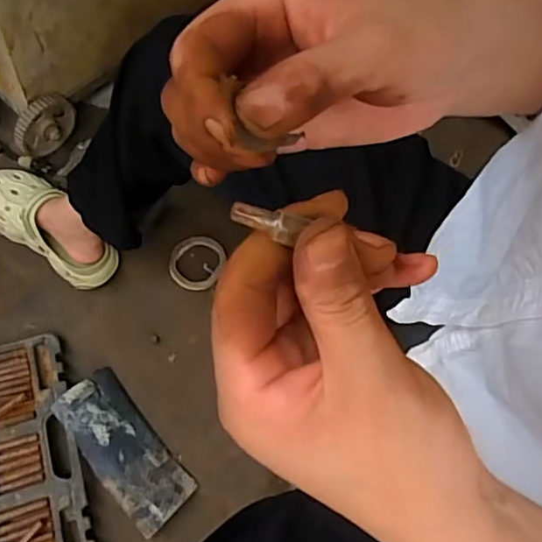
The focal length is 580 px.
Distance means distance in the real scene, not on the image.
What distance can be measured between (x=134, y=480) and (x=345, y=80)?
2.477ft

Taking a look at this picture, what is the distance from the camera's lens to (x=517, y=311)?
1.079ft

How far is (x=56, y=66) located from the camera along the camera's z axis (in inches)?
36.31

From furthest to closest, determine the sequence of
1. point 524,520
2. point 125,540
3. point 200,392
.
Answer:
point 200,392 > point 125,540 > point 524,520

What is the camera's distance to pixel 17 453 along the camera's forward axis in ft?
2.680

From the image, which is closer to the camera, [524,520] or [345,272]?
[345,272]

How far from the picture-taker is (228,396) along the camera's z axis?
7.34 inches

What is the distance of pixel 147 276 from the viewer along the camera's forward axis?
3.090 feet

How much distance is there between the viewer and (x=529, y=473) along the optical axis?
0.368 meters

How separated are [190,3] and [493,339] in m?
0.940

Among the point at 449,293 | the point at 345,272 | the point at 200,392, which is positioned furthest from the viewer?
the point at 200,392

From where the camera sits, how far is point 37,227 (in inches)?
34.68

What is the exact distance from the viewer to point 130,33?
39.14 inches

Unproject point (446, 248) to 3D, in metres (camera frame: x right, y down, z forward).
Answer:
(0.133, -0.018, 0.453)

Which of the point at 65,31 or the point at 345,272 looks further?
the point at 65,31

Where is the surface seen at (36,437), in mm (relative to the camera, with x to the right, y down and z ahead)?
(-340, 239, 829)

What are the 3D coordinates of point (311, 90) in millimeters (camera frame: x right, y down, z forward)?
(12, -57, 179)

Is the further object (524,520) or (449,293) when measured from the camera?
(449,293)

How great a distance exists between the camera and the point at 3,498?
0.795 meters

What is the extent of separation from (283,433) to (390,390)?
0.035 meters

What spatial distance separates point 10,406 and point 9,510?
138 millimetres

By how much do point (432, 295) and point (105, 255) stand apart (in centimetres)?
61.7

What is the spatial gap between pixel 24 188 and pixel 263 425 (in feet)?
2.835
